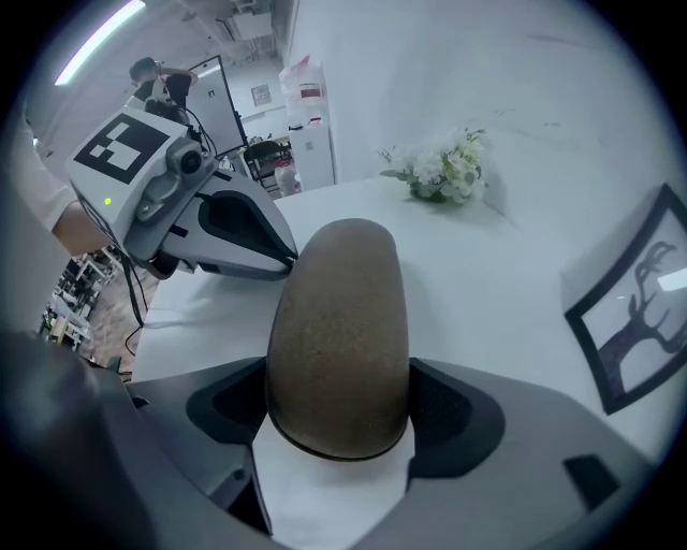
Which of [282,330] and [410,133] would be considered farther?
[410,133]

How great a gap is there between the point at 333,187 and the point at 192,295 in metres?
0.31

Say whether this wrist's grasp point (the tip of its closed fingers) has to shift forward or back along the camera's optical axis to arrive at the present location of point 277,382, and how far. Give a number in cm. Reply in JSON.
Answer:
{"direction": "back", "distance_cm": 3.8}

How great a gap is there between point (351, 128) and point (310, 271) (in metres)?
0.96

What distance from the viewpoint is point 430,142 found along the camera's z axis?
0.620 feet

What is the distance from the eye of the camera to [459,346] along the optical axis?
10.9 cm

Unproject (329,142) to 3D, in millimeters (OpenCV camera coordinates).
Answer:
(-90, -1046, 1039)

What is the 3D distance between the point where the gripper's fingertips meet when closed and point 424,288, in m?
0.11

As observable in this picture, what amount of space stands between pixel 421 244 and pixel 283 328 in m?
0.18

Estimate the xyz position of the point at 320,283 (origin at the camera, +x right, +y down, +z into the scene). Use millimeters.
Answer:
(-11, 3, 88)

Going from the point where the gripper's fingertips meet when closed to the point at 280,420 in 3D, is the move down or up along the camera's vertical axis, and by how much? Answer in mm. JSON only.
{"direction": "down", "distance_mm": 18}

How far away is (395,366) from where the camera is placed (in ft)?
0.22

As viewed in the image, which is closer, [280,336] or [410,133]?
[280,336]

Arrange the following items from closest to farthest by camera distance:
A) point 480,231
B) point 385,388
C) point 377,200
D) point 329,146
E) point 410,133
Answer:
point 385,388 → point 480,231 → point 377,200 → point 410,133 → point 329,146

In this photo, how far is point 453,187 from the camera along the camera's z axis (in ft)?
0.62

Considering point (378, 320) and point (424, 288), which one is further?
point (424, 288)

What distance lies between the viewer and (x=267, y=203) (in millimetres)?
135

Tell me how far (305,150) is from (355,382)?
1447 mm

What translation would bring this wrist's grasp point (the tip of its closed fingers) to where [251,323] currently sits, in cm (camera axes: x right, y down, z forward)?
(-7.7, -1.0, 3.3)

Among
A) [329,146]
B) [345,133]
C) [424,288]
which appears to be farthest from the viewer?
[329,146]

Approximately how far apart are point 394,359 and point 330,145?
4.793 ft

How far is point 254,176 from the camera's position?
169.2 cm

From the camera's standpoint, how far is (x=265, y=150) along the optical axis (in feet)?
4.76

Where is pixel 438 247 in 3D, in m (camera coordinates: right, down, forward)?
(0.118, -0.037, 0.178)

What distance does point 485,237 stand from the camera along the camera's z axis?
0.596ft

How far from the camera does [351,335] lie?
7.1 centimetres

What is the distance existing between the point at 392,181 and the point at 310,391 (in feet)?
1.24
